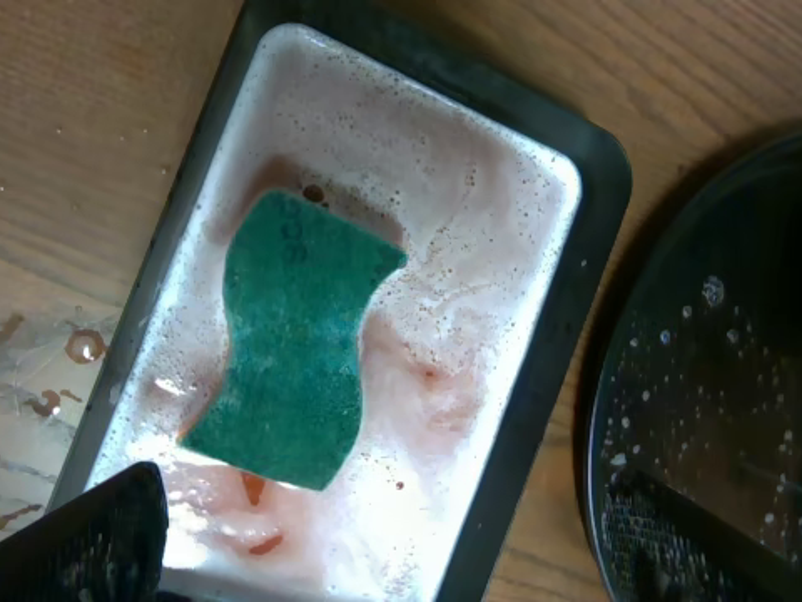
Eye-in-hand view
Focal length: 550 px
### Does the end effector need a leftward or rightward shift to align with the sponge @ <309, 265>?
left

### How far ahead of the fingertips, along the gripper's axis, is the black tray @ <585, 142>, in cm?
21.3

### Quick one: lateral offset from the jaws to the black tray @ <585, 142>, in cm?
10.2 right

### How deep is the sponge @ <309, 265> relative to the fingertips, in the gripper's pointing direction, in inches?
5.7

